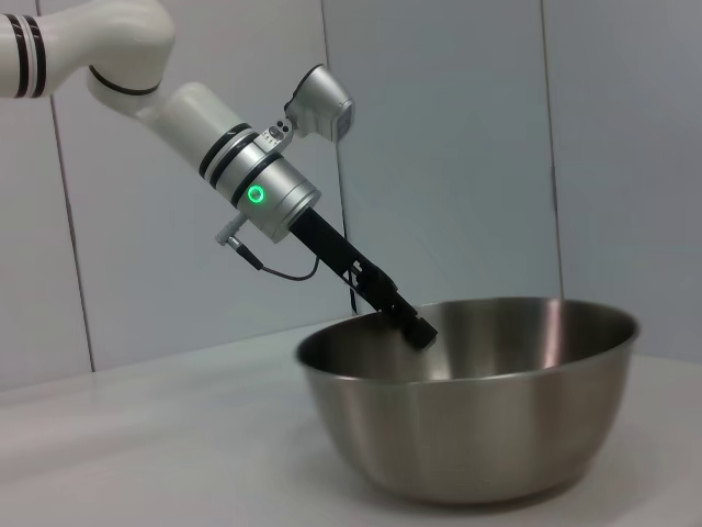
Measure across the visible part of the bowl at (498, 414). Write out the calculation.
True size ≈ 18.0 cm
Opposite edges: (318, 411), (621, 392)
Size in the image = √((621 - 318)² + (411 - 392)²) = 304 px
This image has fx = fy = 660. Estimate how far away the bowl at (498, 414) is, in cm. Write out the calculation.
Distance = focal length × true size / size in the image = 660 × 18.0 / 304 = 39.1 cm
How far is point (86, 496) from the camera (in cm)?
46.9
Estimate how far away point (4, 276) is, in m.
0.78
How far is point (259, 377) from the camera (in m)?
0.74
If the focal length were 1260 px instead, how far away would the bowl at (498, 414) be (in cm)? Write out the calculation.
Distance = focal length × true size / size in the image = 1260 × 18.0 / 304 = 74.6 cm
